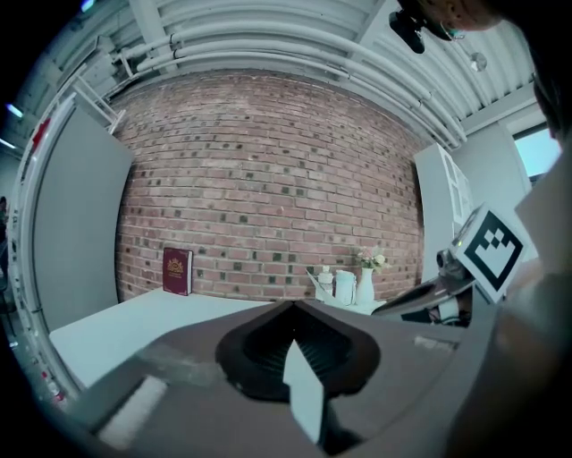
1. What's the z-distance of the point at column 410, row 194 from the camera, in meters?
0.871 m
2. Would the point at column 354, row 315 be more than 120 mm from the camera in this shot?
no
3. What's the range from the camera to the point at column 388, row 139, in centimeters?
87.6 cm
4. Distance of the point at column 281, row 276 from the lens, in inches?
25.8 in
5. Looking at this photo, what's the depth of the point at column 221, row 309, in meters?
0.483 m
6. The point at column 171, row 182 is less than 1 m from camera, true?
yes
